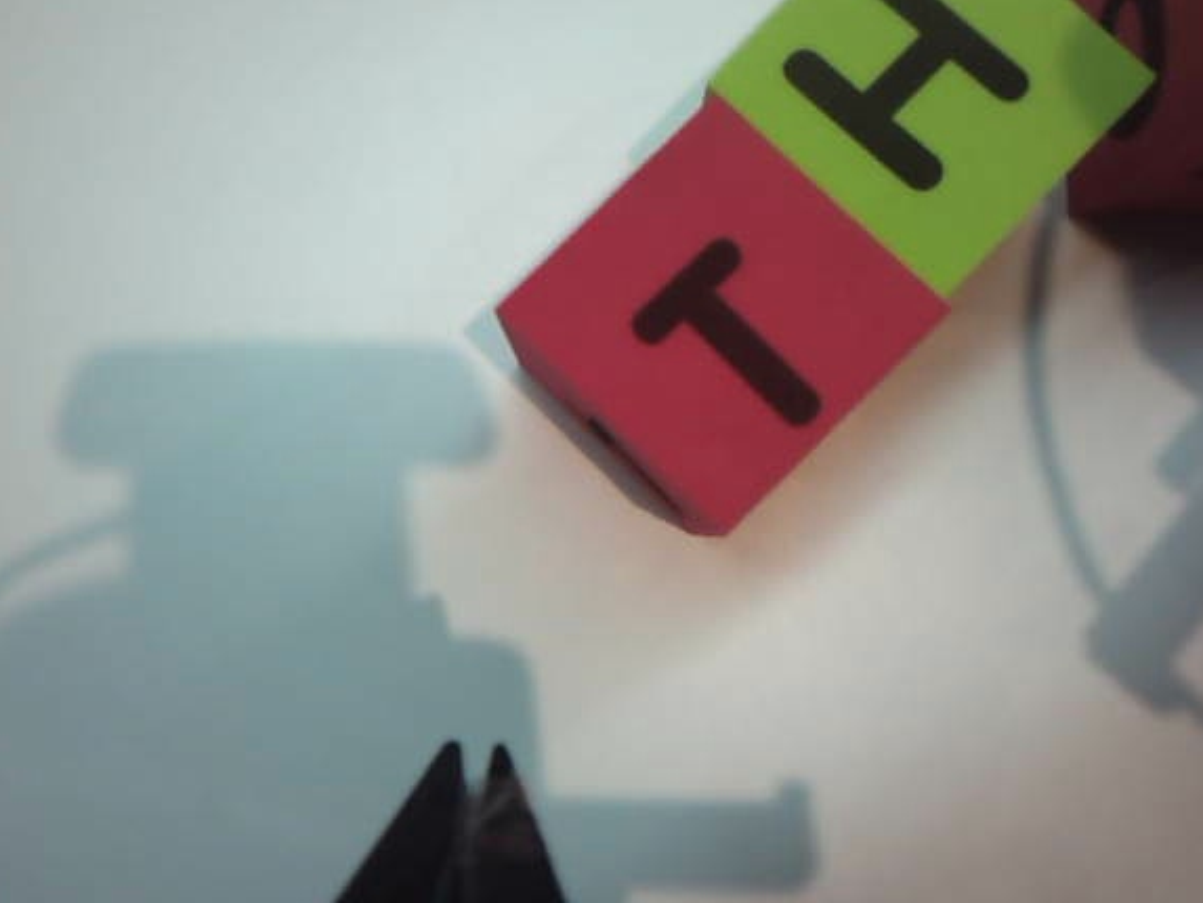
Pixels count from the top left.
If your eyes travel up the frame, which of the red block at (719, 313) or the lime green block at (1002, 148) is the final one they meet?
Answer: the lime green block
Turn this photo 90° to the right: does the lime green block at (1002, 148) end up above or below the red block at (719, 313)?
Answer: below
With a dark bar growing down from the image's top, would the lime green block at (1002, 148) stay uncovered longer than the red block at (719, 313)?
Answer: no
If the image were flipped top-to-bottom, would the red block at (719, 313) lie to the right or left of the lime green block at (1002, 148)?
Answer: left
